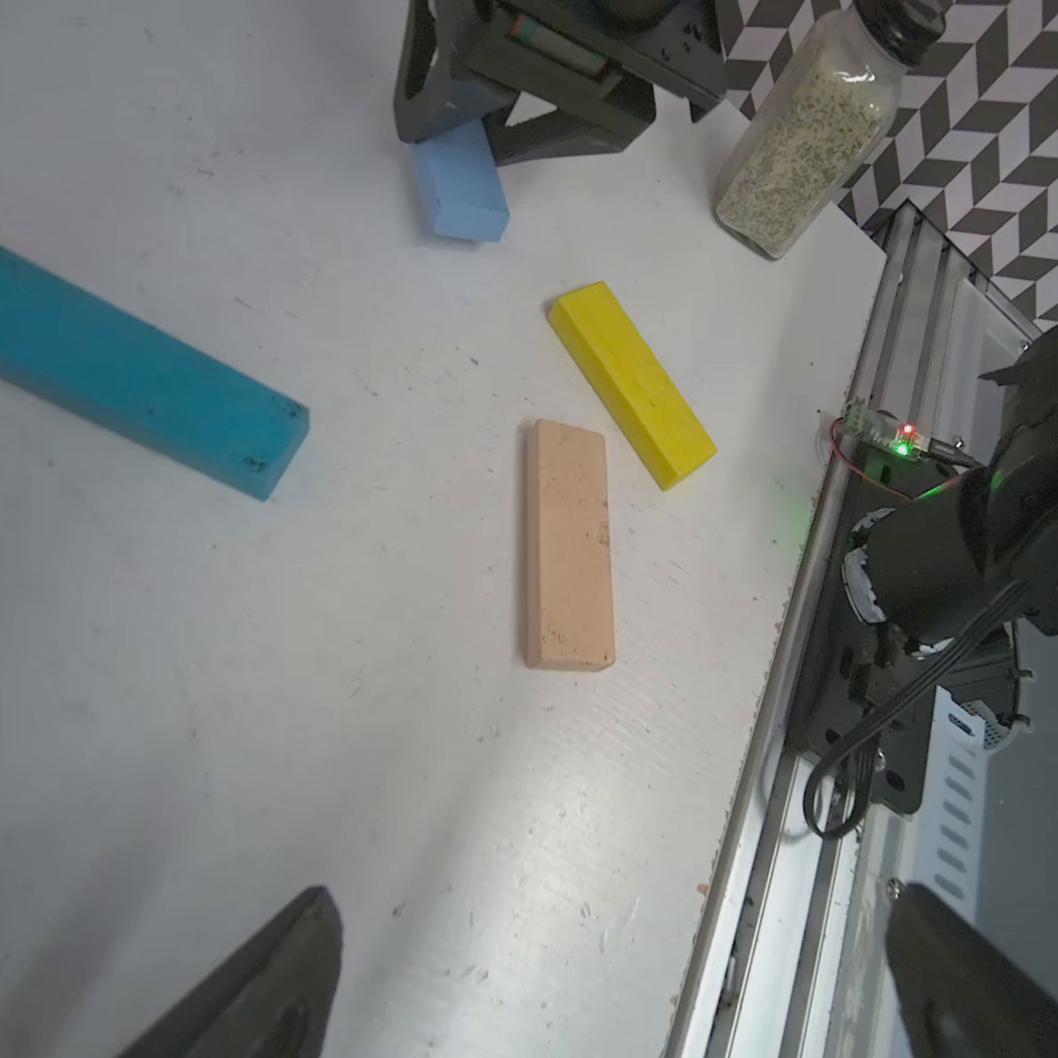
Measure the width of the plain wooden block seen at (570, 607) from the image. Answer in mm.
Around 31 millimetres across.
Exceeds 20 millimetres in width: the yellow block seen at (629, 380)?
yes
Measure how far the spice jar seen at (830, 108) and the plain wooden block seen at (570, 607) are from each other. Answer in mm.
Roughly 249 millimetres.
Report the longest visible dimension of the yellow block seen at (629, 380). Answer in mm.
Around 90 millimetres, longest side.
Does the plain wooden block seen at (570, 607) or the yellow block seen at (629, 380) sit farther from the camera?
The yellow block.
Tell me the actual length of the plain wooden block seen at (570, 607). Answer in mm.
Somewhere around 89 millimetres.
